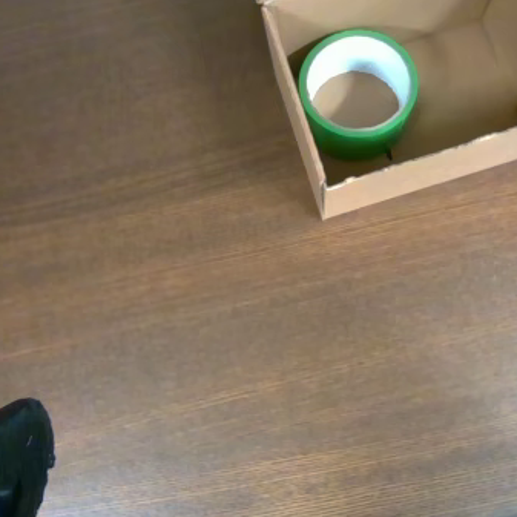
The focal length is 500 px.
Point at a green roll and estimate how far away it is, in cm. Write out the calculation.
Pixel: (361, 51)
Opposite edges: (345, 31), (376, 156)
Apparent size = sqrt((376 - 345)^2 + (156 - 31)^2) = 129 px
Actual size: about 9.7 cm
Distance = focal length * actual size / apparent size = 500 * 9.7 / 129 = 37.6 cm
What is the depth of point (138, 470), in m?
0.386
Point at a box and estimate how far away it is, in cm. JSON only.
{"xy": [479, 22], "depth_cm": 43.8}
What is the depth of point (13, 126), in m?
0.448
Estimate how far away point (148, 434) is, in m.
0.390
